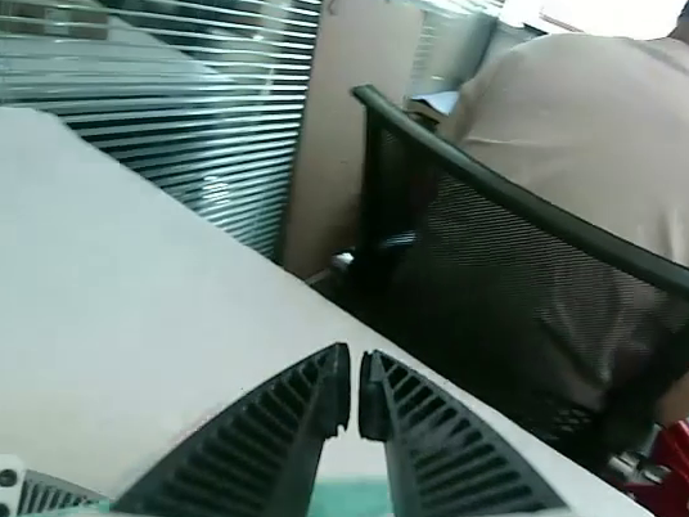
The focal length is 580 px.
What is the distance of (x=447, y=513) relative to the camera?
0.273ft

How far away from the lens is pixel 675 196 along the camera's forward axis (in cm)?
61.5

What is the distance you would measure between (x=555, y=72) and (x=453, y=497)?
2.283ft

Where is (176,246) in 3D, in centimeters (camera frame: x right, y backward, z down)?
(-16.2, -57.5, -1.2)

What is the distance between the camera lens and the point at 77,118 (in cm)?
90.1

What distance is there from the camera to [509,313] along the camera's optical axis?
0.67 m

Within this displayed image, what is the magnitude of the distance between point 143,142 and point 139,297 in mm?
587

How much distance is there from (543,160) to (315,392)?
24.37 inches

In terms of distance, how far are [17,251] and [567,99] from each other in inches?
23.06

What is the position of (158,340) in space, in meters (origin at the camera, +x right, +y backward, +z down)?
(-0.145, -0.465, 0.064)

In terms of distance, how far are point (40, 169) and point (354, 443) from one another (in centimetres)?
42.6

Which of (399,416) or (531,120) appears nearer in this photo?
(399,416)

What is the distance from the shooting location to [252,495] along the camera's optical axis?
0.09m

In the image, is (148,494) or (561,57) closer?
(148,494)

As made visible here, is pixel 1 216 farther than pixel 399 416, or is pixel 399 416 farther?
pixel 1 216

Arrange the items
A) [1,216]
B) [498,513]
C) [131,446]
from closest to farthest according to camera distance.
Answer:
[498,513]
[131,446]
[1,216]

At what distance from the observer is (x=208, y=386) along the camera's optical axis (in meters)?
0.44

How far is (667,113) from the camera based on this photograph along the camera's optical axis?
0.62 meters

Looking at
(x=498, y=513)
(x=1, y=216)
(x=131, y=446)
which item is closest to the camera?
(x=498, y=513)

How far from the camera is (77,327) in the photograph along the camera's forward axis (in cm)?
45.1

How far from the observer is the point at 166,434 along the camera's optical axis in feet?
1.30

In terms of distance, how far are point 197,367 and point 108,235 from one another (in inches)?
7.09

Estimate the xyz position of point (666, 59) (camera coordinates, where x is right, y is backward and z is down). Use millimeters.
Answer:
(377, -664, -233)
